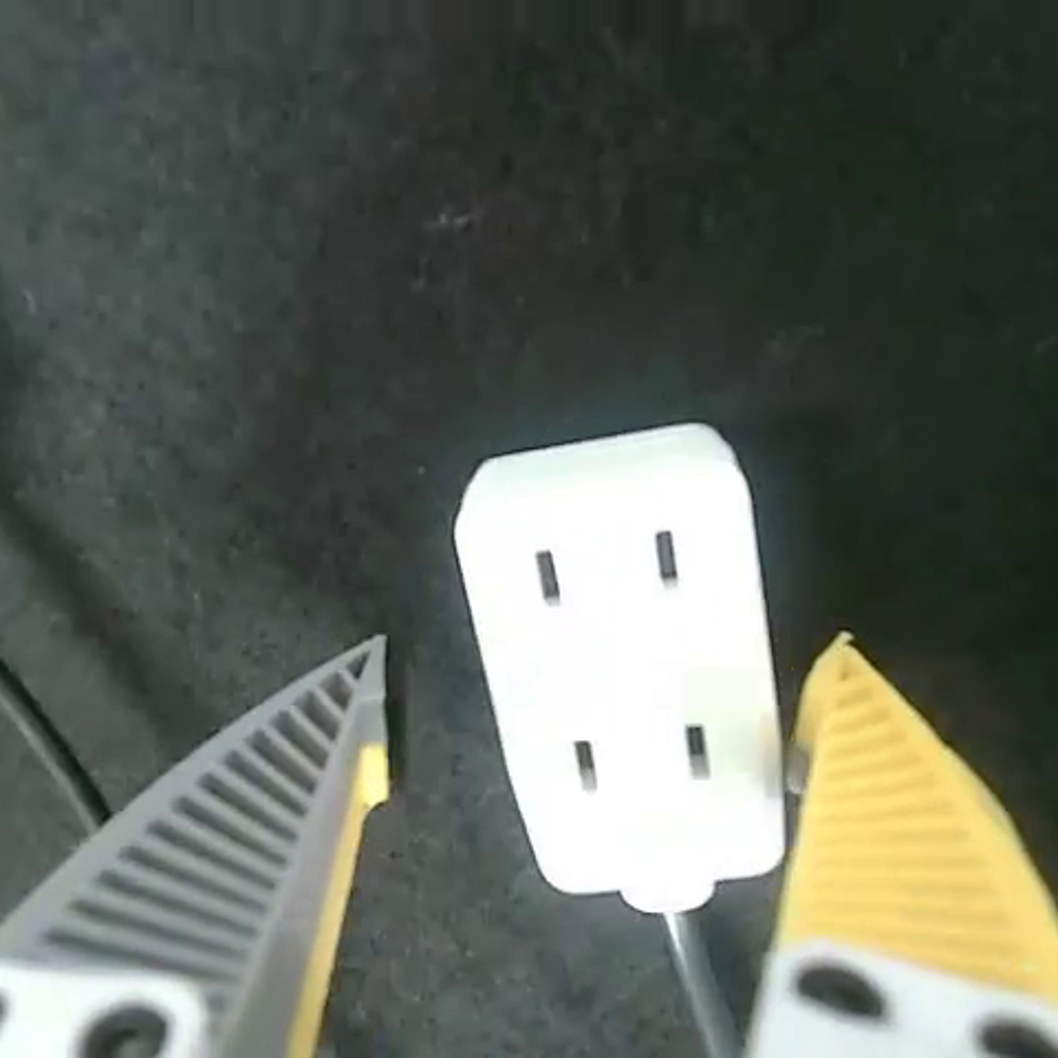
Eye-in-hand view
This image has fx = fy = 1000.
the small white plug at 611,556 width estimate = 1 inch
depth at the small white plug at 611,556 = 4 inches
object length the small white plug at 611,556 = 2 inches
